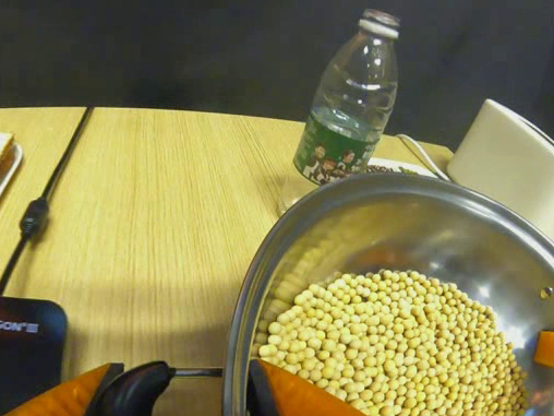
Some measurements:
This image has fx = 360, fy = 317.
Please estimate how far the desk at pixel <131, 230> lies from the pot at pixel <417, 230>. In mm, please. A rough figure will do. 228 mm
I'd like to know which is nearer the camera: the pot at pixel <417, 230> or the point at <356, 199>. the point at <356, 199>
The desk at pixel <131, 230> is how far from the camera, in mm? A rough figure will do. 268 mm
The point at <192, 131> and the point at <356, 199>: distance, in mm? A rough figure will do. 288 mm
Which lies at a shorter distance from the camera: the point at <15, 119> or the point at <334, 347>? the point at <334, 347>
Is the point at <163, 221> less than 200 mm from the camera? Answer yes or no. no
